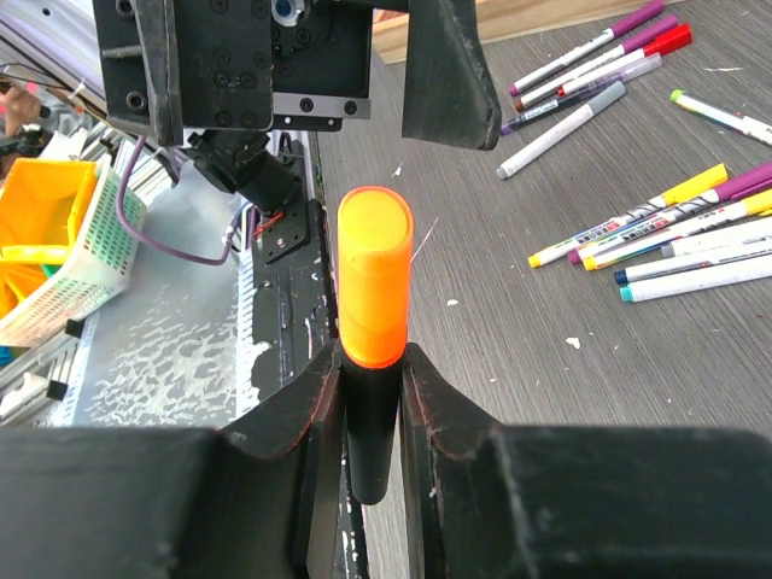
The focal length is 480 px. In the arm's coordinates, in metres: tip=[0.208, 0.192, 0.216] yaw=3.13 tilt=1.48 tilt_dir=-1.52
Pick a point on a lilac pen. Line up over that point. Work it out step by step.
Lilac pen: at (524, 81)
Spot straight below the gripper: (543, 479)
Error right in the picture ≈ 0.054 m (as if seen from straight overhead; perspective puts the point's pixel left of the landing spot)
Error up in the picture ≈ 0.359 m
Picture right, in the arm's axes = (cos(yaw), sin(yaw)) = (cos(3.13), sin(3.13)) = (-1.000, 0.012)
Picture up, in the arm's axes = (-sin(yaw), cos(yaw)) = (-0.012, -1.000)
Move = error right × picture right + error up × picture up = 0.054 × (-1.000, 0.012) + 0.359 × (-0.012, -1.000) = (-0.058, -0.358) m
Target = tip + move = (0.208, 0.192) + (-0.058, -0.358) = (0.150, -0.166) m
Distance to move = √((-0.058)² + (-0.358)²) = 0.363 m
Lined up before moving (within 0.02 m)? 0.363 ≥ 0.02, so no
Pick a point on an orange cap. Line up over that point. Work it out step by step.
Orange cap: at (374, 216)
Spot straight below the gripper: (543, 479)
Error right in the picture ≈ 0.034 m (as if seen from straight overhead; perspective puts the point's pixel left of the landing spot)
Error up in the picture ≈ -0.002 m
Picture right, in the arm's axes = (cos(yaw), sin(yaw)) = (cos(3.13), sin(3.13)) = (-1.000, 0.012)
Picture up, in the arm's axes = (-sin(yaw), cos(yaw)) = (-0.012, -1.000)
Move = error right × picture right + error up × picture up = 0.034 × (-1.000, 0.012) + (-0.002) × (-0.012, -1.000) = (-0.034, 0.002) m
Target = tip + move = (0.208, 0.192) + (-0.034, 0.002) = (0.174, 0.194) m
Distance to move = √((-0.034)² + 0.002²) = 0.034 m
Lined up before moving (within 0.02 m)? 0.034 ≥ 0.02, so no
